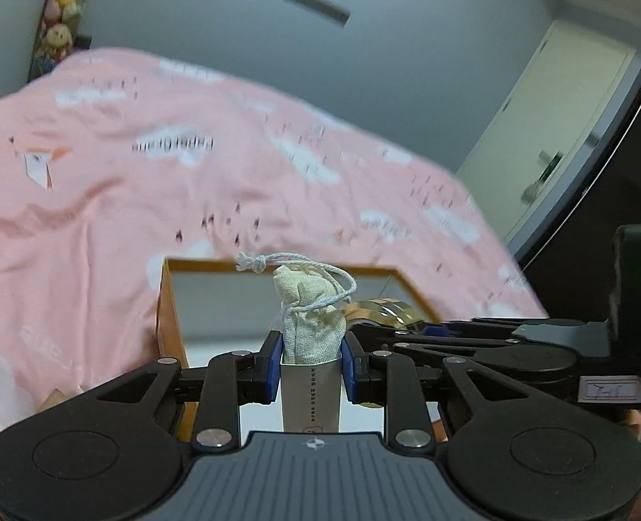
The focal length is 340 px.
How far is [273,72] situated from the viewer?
1872mm

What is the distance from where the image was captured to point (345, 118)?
2183 millimetres

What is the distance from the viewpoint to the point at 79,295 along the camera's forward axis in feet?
0.996

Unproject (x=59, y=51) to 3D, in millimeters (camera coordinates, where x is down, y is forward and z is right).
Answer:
(-1216, 1236, -1517)

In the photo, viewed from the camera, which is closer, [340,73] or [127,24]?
[127,24]

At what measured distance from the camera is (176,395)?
8.5 centimetres

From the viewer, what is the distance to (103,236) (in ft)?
1.182

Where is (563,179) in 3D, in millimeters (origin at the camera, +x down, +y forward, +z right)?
(-523, 1747, 1585)

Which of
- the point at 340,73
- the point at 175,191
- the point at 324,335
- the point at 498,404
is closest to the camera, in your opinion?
the point at 498,404

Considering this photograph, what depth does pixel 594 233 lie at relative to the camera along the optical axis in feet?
5.186

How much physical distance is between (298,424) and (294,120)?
1.075m

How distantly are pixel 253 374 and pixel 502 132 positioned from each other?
109.45 inches

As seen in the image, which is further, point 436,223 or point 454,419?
point 436,223

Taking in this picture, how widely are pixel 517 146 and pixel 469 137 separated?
45.0 centimetres

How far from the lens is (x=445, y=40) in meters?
1.868

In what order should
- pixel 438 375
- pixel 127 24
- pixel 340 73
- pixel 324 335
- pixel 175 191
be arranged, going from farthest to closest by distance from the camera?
pixel 340 73 → pixel 127 24 → pixel 175 191 → pixel 324 335 → pixel 438 375

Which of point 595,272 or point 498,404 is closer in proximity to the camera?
point 498,404

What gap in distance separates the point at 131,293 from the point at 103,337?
6.3 centimetres

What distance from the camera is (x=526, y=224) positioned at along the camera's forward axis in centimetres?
199.2

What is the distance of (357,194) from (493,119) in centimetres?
218.3

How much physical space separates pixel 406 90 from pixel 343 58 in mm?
516

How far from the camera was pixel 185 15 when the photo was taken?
1478 mm

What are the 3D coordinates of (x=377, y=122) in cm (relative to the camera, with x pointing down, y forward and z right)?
(-97.6, 224.4, 40.8)
